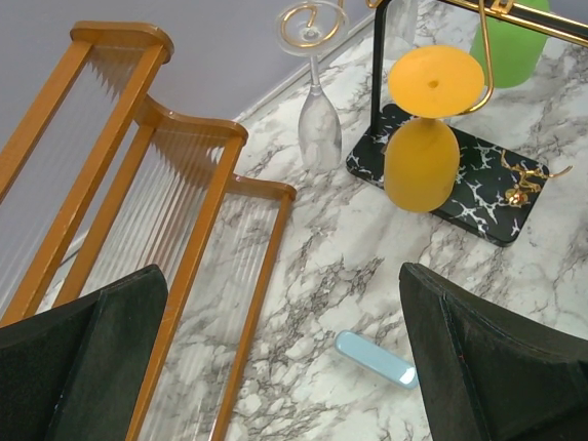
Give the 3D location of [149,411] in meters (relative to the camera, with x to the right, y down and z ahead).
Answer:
(-0.188, 0.249, 0.522)

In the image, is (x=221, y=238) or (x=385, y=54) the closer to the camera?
(x=221, y=238)

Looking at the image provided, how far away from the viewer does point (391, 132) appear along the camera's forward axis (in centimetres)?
62.5

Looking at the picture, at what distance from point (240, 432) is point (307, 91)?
546 mm

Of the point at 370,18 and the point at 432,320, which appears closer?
the point at 432,320

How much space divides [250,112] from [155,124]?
241mm

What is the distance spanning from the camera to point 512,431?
7.2 cm

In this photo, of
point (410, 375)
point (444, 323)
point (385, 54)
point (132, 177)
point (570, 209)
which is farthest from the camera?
point (385, 54)

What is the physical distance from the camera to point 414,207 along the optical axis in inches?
17.66

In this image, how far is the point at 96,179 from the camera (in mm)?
327

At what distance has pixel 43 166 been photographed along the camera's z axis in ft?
1.29

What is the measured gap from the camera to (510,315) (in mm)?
93

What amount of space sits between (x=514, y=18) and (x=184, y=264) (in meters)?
0.39

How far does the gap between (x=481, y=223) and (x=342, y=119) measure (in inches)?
11.09

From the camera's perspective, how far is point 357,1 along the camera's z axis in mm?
738

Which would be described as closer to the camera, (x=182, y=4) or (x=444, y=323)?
(x=444, y=323)

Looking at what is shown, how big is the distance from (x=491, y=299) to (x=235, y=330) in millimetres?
340

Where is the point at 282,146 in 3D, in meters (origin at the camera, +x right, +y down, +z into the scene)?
(-0.019, -0.124, 0.672)

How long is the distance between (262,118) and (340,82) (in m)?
0.15

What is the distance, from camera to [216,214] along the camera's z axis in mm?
455

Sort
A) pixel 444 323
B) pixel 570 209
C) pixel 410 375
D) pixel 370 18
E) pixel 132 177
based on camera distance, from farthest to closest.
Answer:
pixel 370 18
pixel 570 209
pixel 132 177
pixel 410 375
pixel 444 323

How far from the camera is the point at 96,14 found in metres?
0.47

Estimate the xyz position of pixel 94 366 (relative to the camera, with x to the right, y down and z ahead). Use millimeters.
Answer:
(-49, 36, 98)
